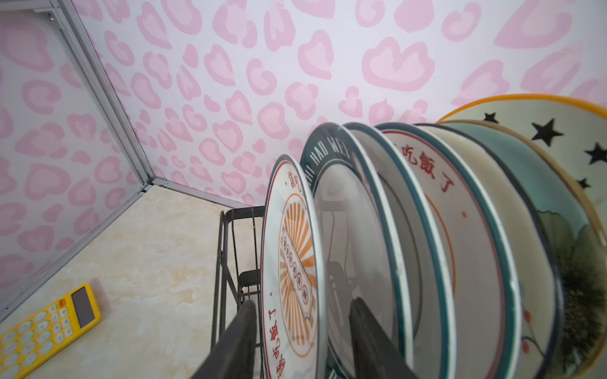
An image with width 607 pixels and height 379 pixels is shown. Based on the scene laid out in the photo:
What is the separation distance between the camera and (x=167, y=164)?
1.986ft

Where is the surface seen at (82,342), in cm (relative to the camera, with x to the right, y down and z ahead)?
(-37.0, 23.9, 35.5)

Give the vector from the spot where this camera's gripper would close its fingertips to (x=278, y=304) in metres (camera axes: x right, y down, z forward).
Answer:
(-0.022, 0.052, 0.110)

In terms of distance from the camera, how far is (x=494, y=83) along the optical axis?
0.296 m

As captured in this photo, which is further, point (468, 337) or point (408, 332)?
point (468, 337)

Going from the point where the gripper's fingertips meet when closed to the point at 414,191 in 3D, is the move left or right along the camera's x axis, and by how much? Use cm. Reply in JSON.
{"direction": "right", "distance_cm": 5.0}

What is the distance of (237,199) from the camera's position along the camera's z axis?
0.608 meters

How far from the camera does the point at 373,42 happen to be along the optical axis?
307mm

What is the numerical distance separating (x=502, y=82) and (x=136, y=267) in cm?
71.1

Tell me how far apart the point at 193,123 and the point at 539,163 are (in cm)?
54.7

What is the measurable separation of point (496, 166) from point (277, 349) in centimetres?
20.3

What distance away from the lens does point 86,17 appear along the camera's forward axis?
399 millimetres

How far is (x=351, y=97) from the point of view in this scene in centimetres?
36.1

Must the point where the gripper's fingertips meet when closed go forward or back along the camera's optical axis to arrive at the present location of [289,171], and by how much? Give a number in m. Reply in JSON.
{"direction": "forward", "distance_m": 0.076}

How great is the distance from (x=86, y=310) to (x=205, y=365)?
494mm

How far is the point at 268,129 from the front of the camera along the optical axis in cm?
44.3

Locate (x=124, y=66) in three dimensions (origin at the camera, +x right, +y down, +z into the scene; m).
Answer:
(-0.371, -0.245, 0.443)

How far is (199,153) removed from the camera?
21.25 inches

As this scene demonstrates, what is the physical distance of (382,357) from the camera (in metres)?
0.061

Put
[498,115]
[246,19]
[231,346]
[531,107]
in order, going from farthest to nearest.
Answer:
[246,19]
[498,115]
[531,107]
[231,346]

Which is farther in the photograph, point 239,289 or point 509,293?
point 239,289

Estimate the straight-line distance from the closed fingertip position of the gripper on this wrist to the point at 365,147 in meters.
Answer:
0.090

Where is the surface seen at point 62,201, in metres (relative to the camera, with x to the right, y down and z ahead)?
(-0.538, 0.021, 0.476)

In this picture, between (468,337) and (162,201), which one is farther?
(162,201)

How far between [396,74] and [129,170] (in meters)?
0.706

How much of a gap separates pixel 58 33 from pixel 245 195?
1.505 feet

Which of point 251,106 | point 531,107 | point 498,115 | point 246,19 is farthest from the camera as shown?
point 251,106
